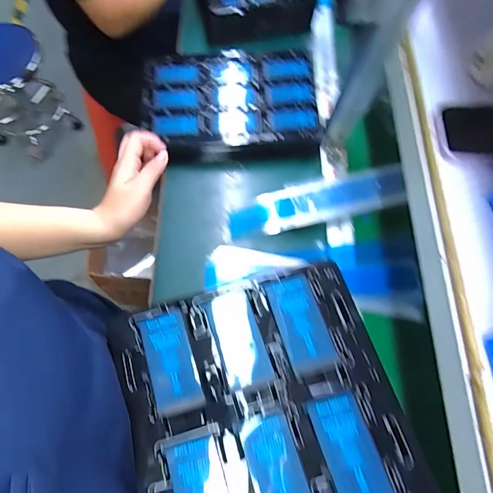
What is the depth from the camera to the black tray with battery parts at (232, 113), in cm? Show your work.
Edges: (142, 113), (316, 98)
Real size across the view ≈ 34.2 cm
Size in the image = √((316 - 142)² + (113 - 98)²) = 175 px
Focal length ≈ 350 px
Distance from the camera = focal length × real size / size in the image = 350 × 34.2 / 175 = 68.4 cm
